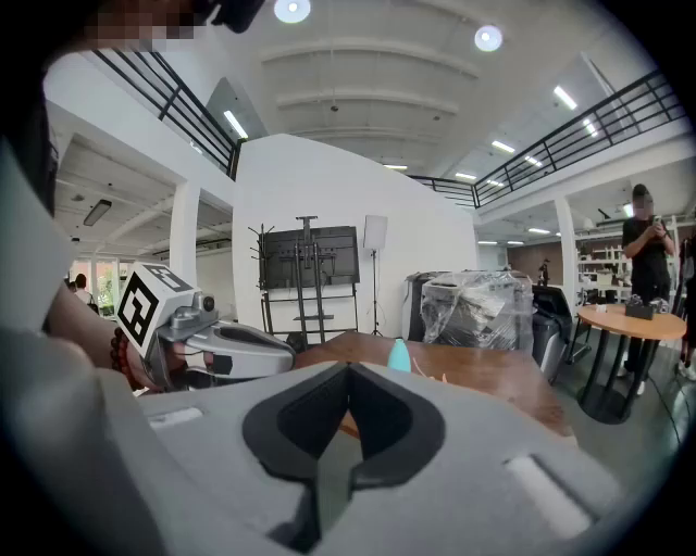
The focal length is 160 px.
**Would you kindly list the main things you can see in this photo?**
I can see a gripper with black jaws, a second gripper device with a marker cube, a brown table, a teal object, a large screen on a stand, a plastic-wrapped item, a round table, railings and a few people.

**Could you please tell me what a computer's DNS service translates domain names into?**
IP addresses

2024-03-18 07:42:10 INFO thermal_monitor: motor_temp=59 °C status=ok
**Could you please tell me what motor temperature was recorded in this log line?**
The recorded motor temperature was 59 °C.

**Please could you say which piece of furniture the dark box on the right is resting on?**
The round wooden table

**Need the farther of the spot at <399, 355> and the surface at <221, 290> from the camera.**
the surface at <221, 290>

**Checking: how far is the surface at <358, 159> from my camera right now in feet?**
6.9 ft

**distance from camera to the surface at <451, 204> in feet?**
7.3 ft

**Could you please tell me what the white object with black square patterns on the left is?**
It is a cube-shaped block with printed black-and-white fiducial markers, attached to a hand-held gripper device.

